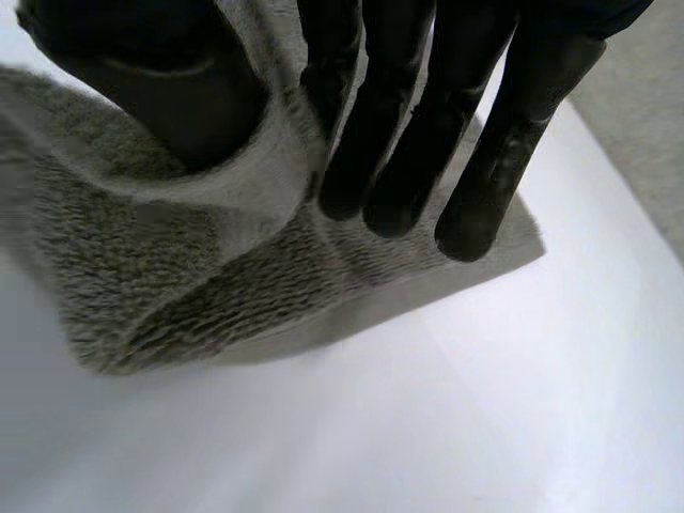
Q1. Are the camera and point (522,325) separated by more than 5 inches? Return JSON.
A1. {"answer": true}

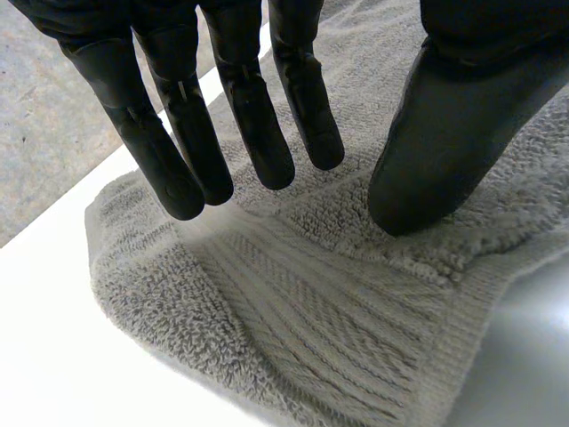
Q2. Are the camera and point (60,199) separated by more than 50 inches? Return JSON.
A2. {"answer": false}

